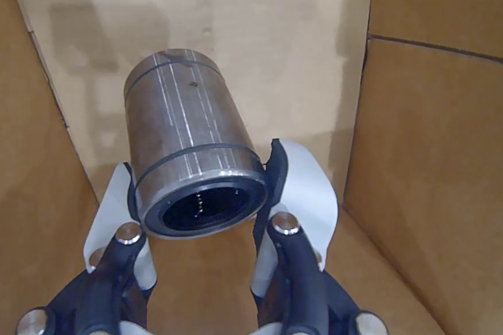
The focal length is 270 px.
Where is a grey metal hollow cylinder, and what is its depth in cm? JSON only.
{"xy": [196, 168], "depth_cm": 9.8}
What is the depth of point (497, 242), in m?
0.115
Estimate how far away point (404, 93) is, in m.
0.160
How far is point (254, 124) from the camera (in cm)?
20.8
